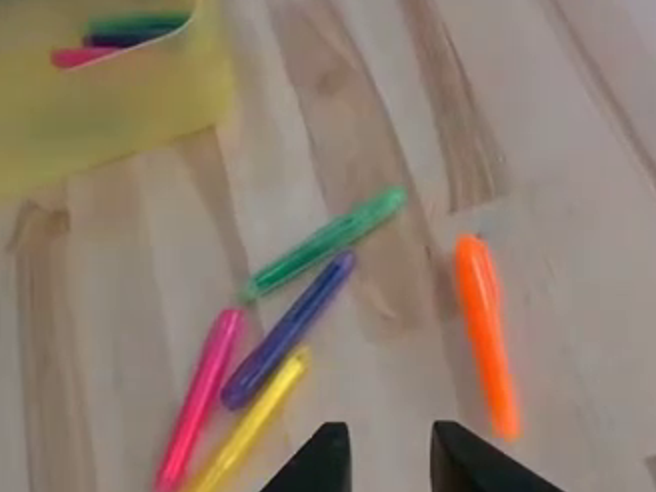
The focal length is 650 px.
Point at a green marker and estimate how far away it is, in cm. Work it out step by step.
Location: (351, 227)
Edges: (240, 294), (404, 194)
Size in the image = sqrt((404 - 240)**2 + (294 - 194)**2) = 192 px
Real size ~ 9.0 cm
Depth = focal length * real size / size in the image = 650 * 9.0 / 192 = 30.5 cm
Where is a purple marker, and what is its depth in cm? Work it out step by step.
Location: (253, 373)
Edges: (227, 404), (353, 252)
Size in the image = sqrt((353 - 227)**2 + (404 - 252)**2) = 197 px
Real size ~ 8.9 cm
Depth = focal length * real size / size in the image = 650 * 8.9 / 197 = 29.4 cm
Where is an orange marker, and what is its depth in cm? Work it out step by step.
Location: (475, 271)
Edges: (467, 237), (508, 439)
Size in the image = sqrt((508 - 467)**2 + (439 - 237)**2) = 206 px
Real size ~ 9.0 cm
Depth = focal length * real size / size in the image = 650 * 9.0 / 206 = 28.4 cm
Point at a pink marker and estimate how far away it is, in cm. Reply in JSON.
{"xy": [227, 329], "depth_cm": 30.0}
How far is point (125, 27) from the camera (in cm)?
38.2
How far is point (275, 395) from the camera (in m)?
0.281
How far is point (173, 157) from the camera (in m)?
0.348
